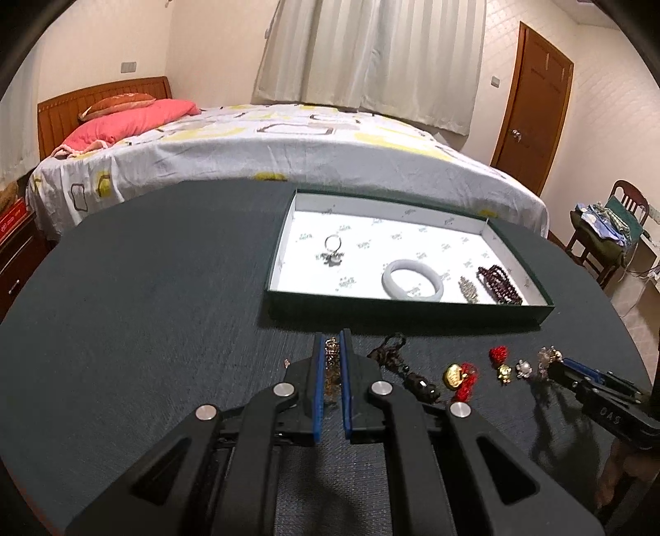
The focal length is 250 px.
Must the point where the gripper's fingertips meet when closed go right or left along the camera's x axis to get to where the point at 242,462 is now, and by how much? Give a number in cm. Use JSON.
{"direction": "left", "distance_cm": 2.0}

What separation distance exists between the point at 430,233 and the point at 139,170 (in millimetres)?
721

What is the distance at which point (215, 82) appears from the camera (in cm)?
136.6

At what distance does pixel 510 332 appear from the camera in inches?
8.93

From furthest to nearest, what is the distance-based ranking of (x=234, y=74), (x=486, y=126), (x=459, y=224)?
(x=486, y=126) > (x=234, y=74) > (x=459, y=224)

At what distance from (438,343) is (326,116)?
119.5 cm

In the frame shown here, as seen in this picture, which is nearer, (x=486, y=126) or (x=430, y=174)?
(x=430, y=174)

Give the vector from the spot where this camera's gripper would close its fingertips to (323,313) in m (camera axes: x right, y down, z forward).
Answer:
(-0.007, -0.005, 0.074)

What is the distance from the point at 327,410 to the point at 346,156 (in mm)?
511

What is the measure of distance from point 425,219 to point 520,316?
212 millimetres

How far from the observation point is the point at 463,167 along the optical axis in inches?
20.51

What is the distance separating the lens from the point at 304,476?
0.119 m

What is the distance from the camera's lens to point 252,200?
1.320 ft

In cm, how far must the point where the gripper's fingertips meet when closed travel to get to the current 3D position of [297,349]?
7.1

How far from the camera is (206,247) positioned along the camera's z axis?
0.922 feet

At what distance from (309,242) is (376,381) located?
0.237 m

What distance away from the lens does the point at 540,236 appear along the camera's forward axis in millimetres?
505

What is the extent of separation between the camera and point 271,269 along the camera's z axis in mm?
216

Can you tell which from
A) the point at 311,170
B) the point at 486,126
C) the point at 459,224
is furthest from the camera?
the point at 486,126

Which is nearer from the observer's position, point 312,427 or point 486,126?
point 312,427

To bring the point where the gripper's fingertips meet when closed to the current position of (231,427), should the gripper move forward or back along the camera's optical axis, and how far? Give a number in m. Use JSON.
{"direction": "back", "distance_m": 0.070}

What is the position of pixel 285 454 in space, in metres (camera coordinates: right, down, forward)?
(-0.030, 0.112, 0.129)

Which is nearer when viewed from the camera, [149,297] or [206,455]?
[206,455]

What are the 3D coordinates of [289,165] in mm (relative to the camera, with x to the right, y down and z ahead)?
(-96, -250, 522)

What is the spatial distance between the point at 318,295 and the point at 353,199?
0.211 metres

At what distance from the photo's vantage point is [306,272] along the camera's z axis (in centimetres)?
26.0

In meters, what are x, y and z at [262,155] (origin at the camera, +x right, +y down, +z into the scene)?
(-0.160, -0.277, 0.513)
